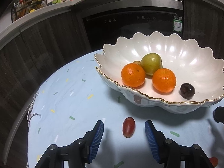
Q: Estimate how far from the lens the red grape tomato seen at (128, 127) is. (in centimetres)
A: approximately 13.1 centimetres
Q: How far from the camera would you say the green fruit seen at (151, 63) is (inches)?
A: approximately 6.7 inches
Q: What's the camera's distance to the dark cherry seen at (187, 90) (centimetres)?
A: approximately 13.9 centimetres
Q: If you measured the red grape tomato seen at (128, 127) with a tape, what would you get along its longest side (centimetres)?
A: approximately 3.0 centimetres
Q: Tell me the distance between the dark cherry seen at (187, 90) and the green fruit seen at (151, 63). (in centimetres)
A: approximately 8.4 centimetres
